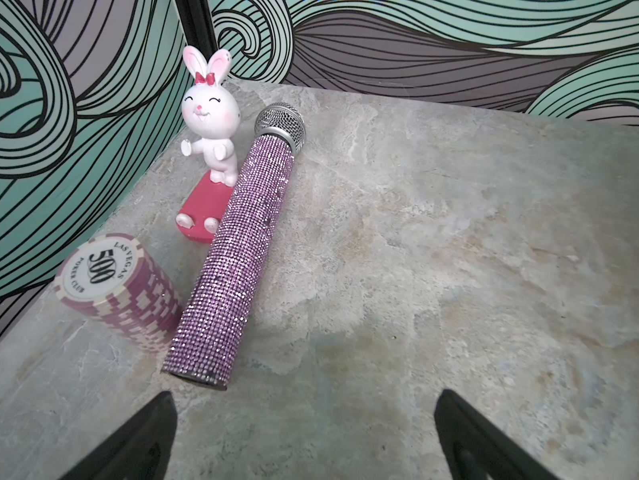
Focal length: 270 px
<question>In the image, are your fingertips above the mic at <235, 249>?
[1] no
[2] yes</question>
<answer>1</answer>
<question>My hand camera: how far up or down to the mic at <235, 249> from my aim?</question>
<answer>5 mm up.</answer>
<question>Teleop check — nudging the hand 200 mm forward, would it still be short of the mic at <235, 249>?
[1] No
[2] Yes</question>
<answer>1</answer>
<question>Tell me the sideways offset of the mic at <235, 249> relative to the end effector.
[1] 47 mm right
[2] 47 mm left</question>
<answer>2</answer>
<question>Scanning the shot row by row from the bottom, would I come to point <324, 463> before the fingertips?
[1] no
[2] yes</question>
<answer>2</answer>
